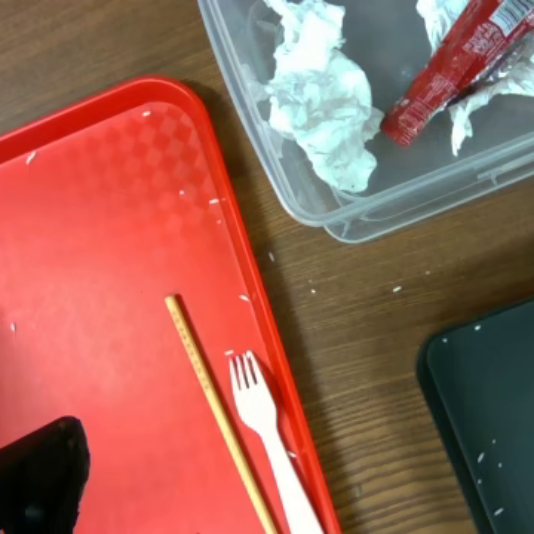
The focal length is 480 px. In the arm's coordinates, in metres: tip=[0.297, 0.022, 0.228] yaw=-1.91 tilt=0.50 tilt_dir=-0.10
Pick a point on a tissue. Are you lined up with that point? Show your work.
Tissue: at (321, 91)
Where the gripper would land: (363, 334)
Offset right in the picture ≈ -0.025 m
Offset up in the picture ≈ 0.154 m
Picture right, in the arm's axes = (cos(yaw), sin(yaw)) = (cos(-1.91), sin(-1.91)) = (-0.333, -0.943)
Picture up, in the arm's axes = (-sin(yaw), cos(yaw)) = (0.943, -0.333)
Move = offset right × picture right + offset up × picture up = -0.025 × (-0.333, -0.943) + 0.154 × (0.943, -0.333) = (0.154, -0.028) m
Goal = tip + move = (0.297, 0.022) + (0.154, -0.028) = (0.451, -0.006) m
Length of the move = √(0.154² + (-0.028)²) = 0.157 m
Lined up (within 0.02 m)? 0.157 ≥ 0.02, so no
